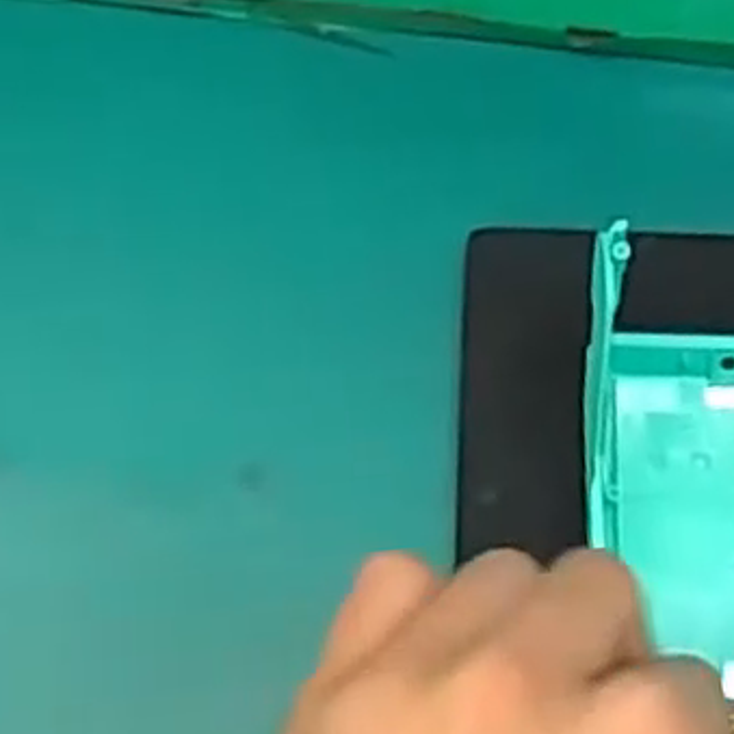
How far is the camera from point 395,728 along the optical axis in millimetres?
241

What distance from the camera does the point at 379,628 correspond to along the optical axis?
0.266m

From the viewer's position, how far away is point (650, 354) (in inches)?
14.41

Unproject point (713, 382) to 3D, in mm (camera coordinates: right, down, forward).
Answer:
(91, 4, 366)

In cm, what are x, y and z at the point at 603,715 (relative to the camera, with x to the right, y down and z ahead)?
(3.8, 5.4, 22.9)

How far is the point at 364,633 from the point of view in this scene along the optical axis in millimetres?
265

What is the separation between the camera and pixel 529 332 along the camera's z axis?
1.255 feet

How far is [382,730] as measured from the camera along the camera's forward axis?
0.795 feet

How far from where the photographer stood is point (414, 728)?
240mm

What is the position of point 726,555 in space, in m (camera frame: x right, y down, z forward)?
(0.091, 0.047, 0.356)

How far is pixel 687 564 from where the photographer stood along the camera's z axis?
1.167ft

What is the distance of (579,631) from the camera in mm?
264
